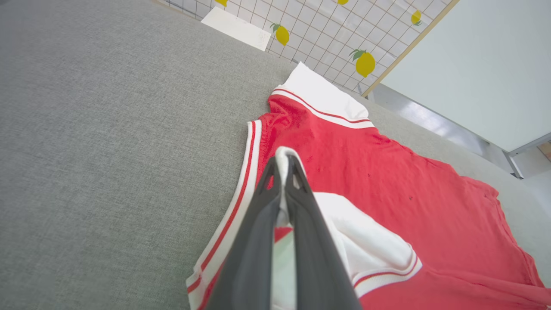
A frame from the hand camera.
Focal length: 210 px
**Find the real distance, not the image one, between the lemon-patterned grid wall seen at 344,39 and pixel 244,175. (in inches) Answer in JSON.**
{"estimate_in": 29.6}

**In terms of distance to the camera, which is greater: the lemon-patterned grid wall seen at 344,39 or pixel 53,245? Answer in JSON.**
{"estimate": "lemon-patterned grid wall seen at 344,39"}

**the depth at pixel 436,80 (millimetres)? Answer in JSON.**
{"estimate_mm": 1003}

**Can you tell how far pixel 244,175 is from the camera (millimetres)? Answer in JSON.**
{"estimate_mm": 196}

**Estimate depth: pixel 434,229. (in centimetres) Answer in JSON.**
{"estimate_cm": 25.1}

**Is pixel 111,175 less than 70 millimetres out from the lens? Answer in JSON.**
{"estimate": false}

